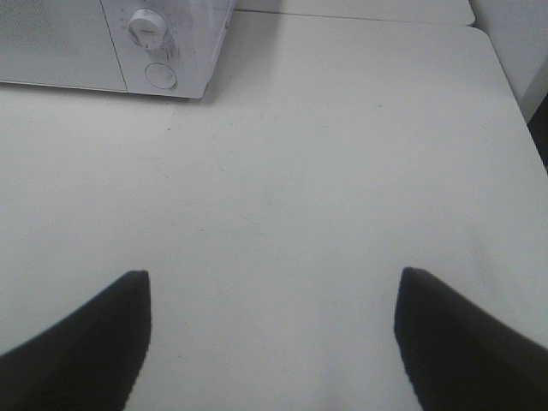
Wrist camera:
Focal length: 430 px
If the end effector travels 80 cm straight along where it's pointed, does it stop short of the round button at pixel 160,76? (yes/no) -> No
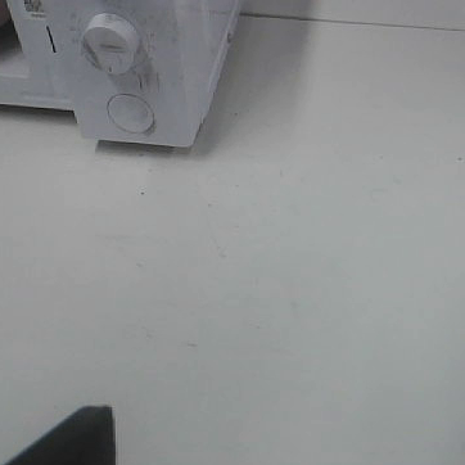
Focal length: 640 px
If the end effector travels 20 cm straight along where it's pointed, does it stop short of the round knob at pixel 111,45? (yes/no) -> Yes
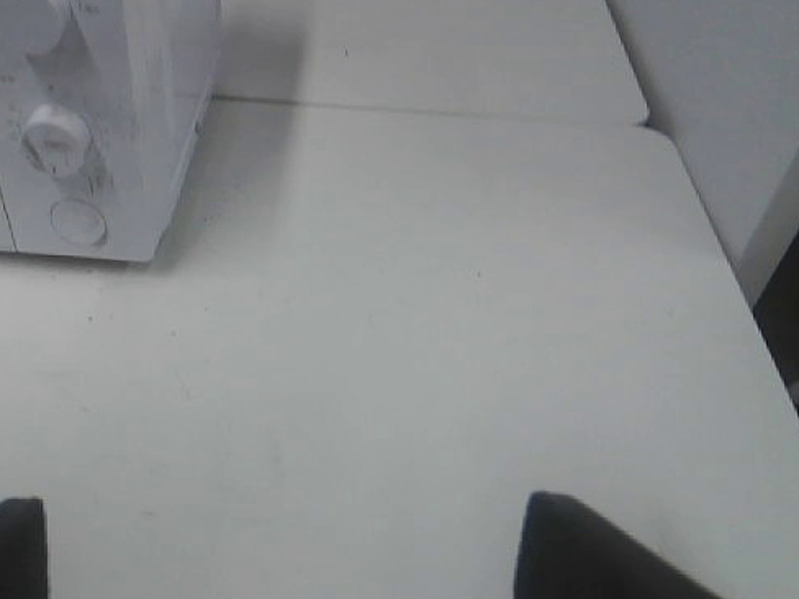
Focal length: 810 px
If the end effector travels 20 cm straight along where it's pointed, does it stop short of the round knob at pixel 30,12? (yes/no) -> Yes
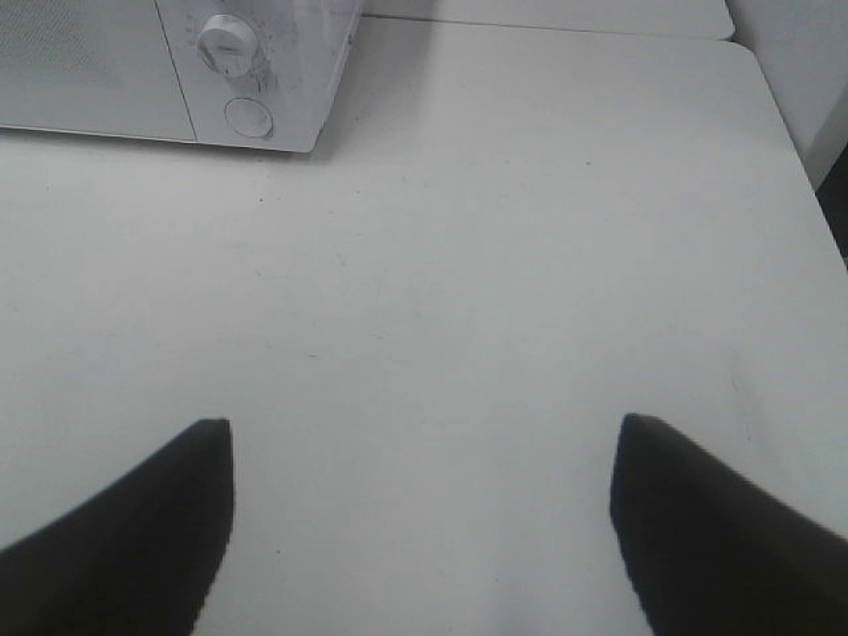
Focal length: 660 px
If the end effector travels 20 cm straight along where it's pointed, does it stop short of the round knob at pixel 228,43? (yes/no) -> Yes
